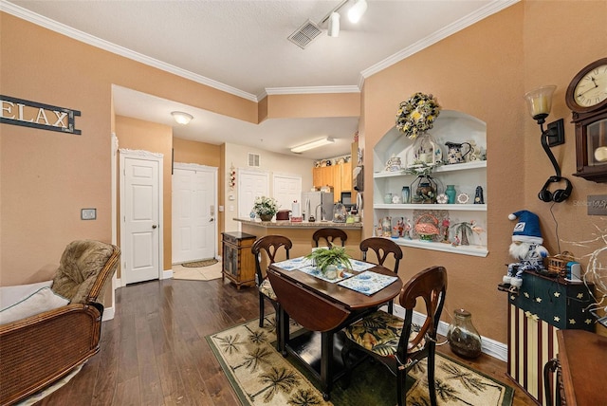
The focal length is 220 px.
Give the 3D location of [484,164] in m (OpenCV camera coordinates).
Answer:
(1.57, -0.33, 1.94)

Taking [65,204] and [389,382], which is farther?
[65,204]

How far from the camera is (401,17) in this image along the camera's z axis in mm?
1975

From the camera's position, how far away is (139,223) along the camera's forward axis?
3557mm

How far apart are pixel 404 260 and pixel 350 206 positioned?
176 cm

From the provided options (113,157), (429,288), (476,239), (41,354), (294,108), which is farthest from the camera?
(294,108)

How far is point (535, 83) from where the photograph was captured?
1665mm

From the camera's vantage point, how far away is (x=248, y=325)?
2314mm

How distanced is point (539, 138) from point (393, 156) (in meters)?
1.18

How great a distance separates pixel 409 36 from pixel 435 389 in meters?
2.99

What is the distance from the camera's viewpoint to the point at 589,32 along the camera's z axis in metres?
1.41

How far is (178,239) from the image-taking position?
14.7 feet

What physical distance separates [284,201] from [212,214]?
1717 mm

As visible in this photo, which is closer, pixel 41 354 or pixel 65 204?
pixel 41 354

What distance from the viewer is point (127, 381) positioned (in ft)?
5.25

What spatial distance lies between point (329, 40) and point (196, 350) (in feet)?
10.3

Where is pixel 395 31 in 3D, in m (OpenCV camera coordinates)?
(0.88, -1.64, 2.14)

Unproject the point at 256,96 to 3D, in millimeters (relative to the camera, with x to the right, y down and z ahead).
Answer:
(-729, -1656, 3471)

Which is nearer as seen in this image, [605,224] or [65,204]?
[605,224]

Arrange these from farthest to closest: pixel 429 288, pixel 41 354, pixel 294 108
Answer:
pixel 294 108
pixel 41 354
pixel 429 288

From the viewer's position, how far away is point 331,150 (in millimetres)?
5223

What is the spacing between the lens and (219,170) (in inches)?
191

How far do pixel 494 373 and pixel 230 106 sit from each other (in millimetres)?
4019
